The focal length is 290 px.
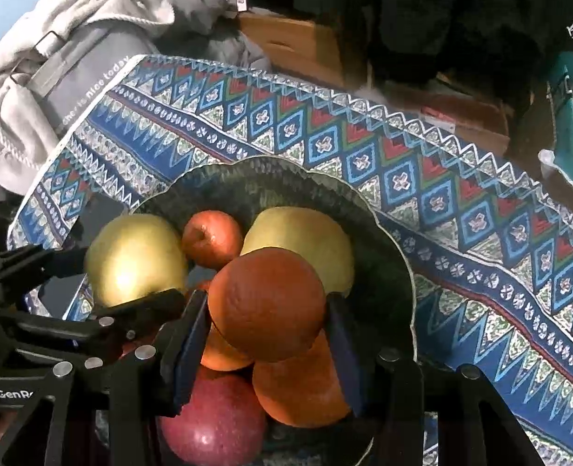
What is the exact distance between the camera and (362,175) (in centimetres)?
22.4

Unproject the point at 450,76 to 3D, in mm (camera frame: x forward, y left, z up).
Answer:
(521, -395, 361)

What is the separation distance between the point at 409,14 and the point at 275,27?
18.36 inches

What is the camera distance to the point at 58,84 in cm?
30.7

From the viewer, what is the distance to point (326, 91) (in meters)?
0.25

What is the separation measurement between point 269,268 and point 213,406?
3.78 inches

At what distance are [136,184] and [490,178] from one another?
35.0 centimetres

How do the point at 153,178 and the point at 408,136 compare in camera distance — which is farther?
the point at 153,178

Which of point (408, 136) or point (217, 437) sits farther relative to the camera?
point (408, 136)

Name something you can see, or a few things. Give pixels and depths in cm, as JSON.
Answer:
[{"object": "small red fruit", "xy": [213, 239], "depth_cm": 20.1}, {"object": "dark bowl", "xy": [389, 261], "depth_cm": 15.6}, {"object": "yellow pear", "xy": [301, 238], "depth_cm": 16.1}, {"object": "red apple", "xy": [213, 427], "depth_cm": 12.8}]

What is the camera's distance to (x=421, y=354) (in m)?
0.16

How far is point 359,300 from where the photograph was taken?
16.8 centimetres

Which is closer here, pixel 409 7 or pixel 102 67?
pixel 409 7

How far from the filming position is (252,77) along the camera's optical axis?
277 mm

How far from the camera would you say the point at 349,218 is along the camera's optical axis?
17.6 cm

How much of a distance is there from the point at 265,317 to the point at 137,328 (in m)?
0.06

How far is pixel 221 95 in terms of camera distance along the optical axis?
0.28m

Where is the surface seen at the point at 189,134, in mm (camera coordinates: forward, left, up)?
(284, 103, 107)
